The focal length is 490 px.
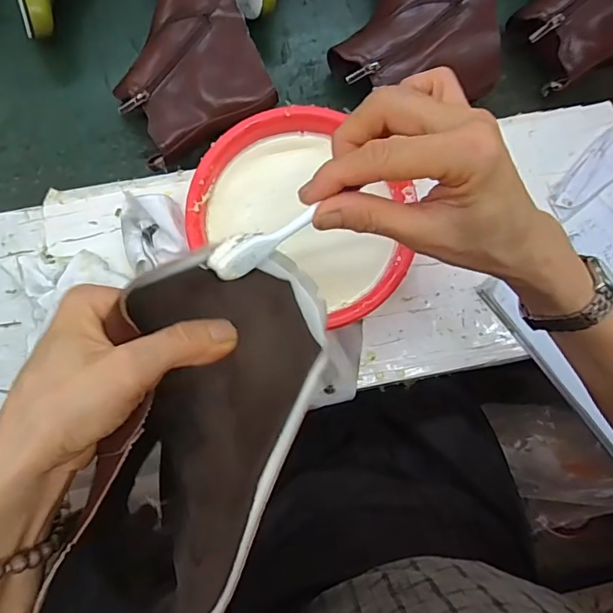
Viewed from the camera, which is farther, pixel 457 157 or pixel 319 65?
pixel 319 65

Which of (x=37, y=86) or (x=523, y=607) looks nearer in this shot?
(x=523, y=607)

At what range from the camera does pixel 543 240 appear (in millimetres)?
270

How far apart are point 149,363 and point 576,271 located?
23.9cm

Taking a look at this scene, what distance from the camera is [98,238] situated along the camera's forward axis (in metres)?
0.459

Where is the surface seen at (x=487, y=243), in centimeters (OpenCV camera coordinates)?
(9.2, -3.4, 25.6)

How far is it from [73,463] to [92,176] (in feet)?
1.186

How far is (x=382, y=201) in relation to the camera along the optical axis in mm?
261

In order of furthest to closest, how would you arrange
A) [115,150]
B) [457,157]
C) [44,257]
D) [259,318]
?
[115,150]
[44,257]
[259,318]
[457,157]

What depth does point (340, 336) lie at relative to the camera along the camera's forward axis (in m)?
0.459

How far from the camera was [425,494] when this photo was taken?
1.560ft

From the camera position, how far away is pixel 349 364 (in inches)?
17.95

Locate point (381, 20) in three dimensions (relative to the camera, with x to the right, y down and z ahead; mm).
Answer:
(79, -306, 502)

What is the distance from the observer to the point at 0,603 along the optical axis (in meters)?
0.241

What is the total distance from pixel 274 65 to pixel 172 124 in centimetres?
14.7

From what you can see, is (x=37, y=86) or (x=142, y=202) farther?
(x=37, y=86)

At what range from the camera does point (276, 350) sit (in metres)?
0.257

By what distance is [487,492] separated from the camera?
49.8cm

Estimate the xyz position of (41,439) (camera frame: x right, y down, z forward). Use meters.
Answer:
(-0.116, 0.056, 0.210)

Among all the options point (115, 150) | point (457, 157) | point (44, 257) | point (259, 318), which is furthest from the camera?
point (115, 150)

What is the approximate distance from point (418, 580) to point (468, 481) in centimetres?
22.1

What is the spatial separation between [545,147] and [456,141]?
339 millimetres

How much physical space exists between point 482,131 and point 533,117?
13.22 inches
